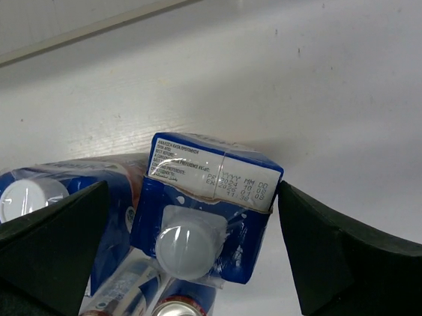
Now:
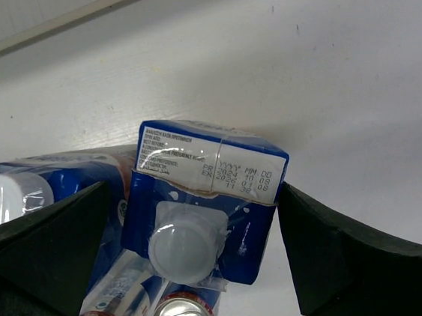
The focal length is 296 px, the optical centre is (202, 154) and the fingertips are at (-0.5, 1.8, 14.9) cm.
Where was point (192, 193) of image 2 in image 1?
[197, 199]
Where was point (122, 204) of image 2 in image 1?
[130, 210]
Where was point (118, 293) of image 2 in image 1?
[117, 295]
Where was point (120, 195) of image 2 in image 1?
[128, 202]
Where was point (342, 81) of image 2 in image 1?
[339, 103]
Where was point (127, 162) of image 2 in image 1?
[134, 171]
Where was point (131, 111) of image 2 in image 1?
[137, 121]
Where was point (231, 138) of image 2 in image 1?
[233, 152]
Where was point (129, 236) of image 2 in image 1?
[137, 235]
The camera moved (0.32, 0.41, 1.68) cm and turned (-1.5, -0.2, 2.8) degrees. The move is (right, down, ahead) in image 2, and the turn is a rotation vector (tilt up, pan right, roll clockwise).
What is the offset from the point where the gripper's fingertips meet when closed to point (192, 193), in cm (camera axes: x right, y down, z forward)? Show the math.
Match in image 1: (197, 199)
Lens distortion: small
With the camera's turn undone = (197, 199) rotated by (1.5, 0.2, -2.8) degrees = (200, 191)
Disparity in x = 200 − 192 = 8 px, too small to triangulate
Depth ≈ 12.3 cm
Right of the camera = (x − centre x) × depth ÷ focal length = (192 − 202) × 12.3 ÷ 296 = -0.4 cm
Down from the camera = (y − centre y) × depth ÷ focal length = (193 − 154) × 12.3 ÷ 296 = 1.6 cm
From the fingertips = (right, down, depth) − fingertips = (-0.4, 1.6, 12.3) − (-0.5, 1.8, 14.9) = (0.1, -0.2, -2.6) cm
Between the fingers? no
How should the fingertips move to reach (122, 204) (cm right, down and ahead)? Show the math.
Match in image 1: (130, 210)
Lens distortion: small
With the camera's turn undone = (130, 210) rotated by (1.5, 0.2, -2.8) degrees = (134, 205)
Disparity in x = 134 − 122 = 12 px
Pixels from centre = 134 − 202 = -68 px
Depth = (focal length × move right − pixels from centre × move ahead) ÷ disparity = (296 × 0.32 − (-68) × 1.68) ÷ 12 = (94.72 − (-114.24)) ÷ 12 = 208.96 ÷ 12 = 17.4 cm
Right of the camera = (x − centre x) × depth ÷ focal length = (122 − 202) × 17.4 ÷ 296 = -4.7 cm
Down from the camera = (y − centre y) × depth ÷ focal length = (204 − 154) × 17.4 ÷ 296 = 2.9 cm
From the fingertips = (right, down, depth) − fingertips = (-4.7, 2.9, 17.4) − (-0.5, 1.8, 14.9) = (-4.2, 1.1, 2.5) cm
Between the fingers? no
